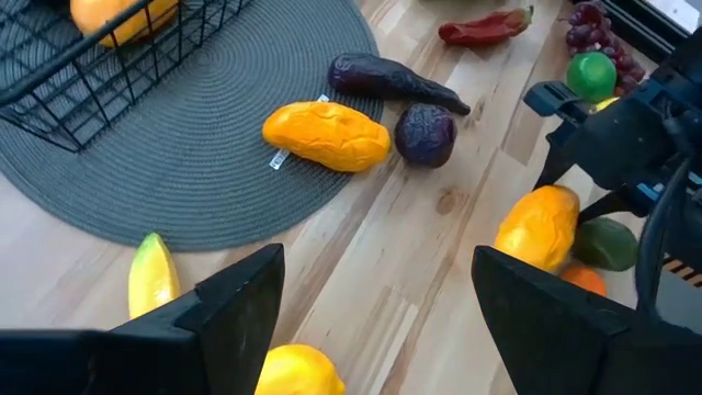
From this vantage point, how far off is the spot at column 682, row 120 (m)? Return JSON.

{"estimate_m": 0.23}

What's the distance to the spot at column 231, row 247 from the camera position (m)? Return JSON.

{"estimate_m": 0.30}

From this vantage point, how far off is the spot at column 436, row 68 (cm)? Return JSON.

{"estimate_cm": 42}

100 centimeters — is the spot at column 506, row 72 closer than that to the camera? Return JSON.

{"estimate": true}

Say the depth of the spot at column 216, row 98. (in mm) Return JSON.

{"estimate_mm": 337}

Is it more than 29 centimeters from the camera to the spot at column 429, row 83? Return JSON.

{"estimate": true}

